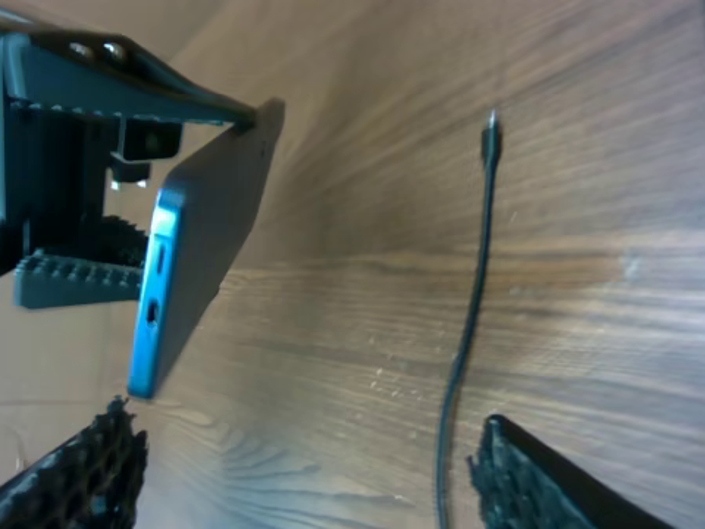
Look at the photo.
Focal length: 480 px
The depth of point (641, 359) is 22.1 cm.
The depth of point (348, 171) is 38.9 cm.
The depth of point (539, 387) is 25.3 cm.
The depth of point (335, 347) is 37.3 cm.
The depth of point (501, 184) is 28.4 cm.
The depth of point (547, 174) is 26.4 cm.
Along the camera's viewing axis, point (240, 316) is 48.9 cm out.
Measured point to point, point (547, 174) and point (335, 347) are 19.6 cm apart.
